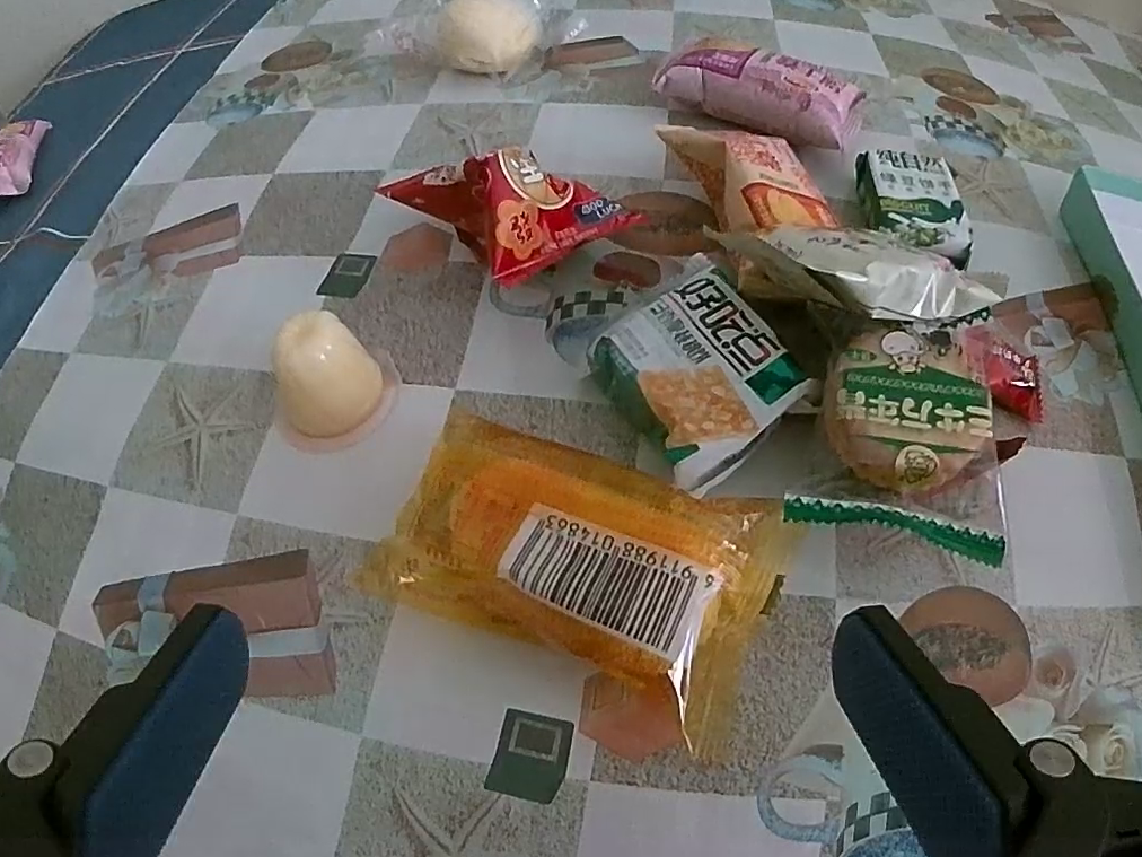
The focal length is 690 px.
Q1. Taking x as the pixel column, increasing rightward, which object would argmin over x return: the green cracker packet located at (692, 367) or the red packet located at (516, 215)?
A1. the red packet

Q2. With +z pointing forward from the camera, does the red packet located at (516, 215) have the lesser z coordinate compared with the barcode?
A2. no

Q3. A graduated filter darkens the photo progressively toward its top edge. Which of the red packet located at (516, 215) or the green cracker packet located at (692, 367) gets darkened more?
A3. the red packet

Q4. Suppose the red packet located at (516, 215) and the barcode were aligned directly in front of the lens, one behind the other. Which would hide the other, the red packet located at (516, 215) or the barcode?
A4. the barcode

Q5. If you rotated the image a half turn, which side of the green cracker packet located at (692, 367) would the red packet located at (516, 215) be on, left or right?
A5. right

